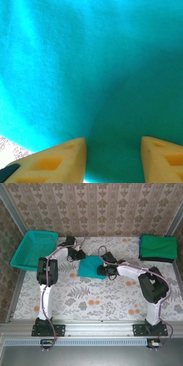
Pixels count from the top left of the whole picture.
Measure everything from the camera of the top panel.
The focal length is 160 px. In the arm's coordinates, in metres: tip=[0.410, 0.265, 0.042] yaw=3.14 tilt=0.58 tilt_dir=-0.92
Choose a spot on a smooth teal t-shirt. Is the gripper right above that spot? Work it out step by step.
Smooth teal t-shirt: pixel (103, 57)
Spot straight below the gripper: (120, 138)
Offset right in the image ~ -0.011 m
Offset up in the image ~ 0.053 m
Image right, in the arm's axes = (cos(yaw), sin(yaw)) = (cos(3.14), sin(3.14)) = (-1.000, 0.002)
Image up, in the arm's axes = (-sin(yaw), cos(yaw)) = (-0.002, -1.000)
Move = offset right * image right + offset up * image up = -0.011 * (-1.000, 0.002) + 0.053 * (-0.002, -1.000) = (0.011, -0.053) m
New position = tip + move = (0.410, 0.265) + (0.011, -0.053) = (0.421, 0.212) m
Length of the move = sqrt(0.011**2 + (-0.053)**2) = 0.054 m
Lined up (within 0.02 m)? 0.054 >= 0.02, so no
